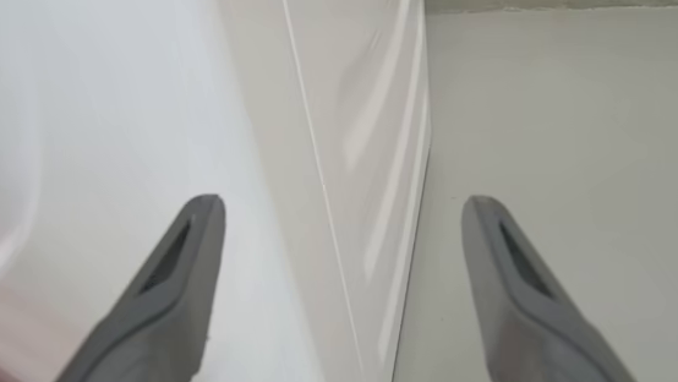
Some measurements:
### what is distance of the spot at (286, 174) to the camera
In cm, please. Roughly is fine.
24 cm.

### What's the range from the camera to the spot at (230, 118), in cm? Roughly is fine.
20 cm.

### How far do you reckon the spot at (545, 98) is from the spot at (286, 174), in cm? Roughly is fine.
66 cm.

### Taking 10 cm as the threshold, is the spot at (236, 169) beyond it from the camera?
Yes.

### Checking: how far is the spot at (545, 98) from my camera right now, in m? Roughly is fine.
0.81 m.

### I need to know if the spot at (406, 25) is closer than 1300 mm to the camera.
Yes.

